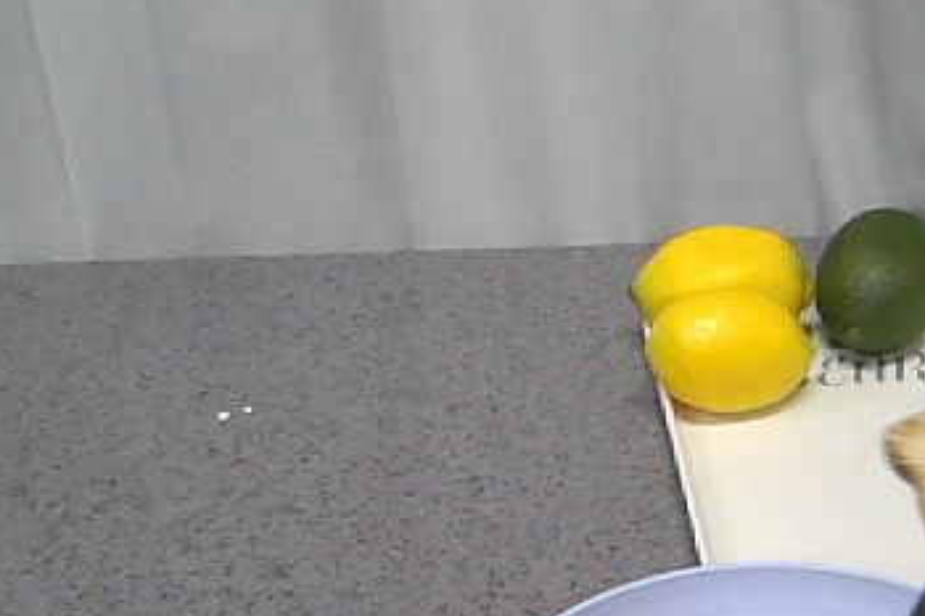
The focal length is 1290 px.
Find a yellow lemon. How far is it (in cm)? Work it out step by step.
Pixel: (725, 347)
Edges: (648, 350), (812, 350)
Size in the image = 812 - 648 = 164 px
True size ≈ 7.7 cm
Distance = focal length × true size / size in the image = 1290 × 7.7 / 164 = 60.6 cm
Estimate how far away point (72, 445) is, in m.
0.596
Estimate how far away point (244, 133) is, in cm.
72.2
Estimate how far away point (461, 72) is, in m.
0.723
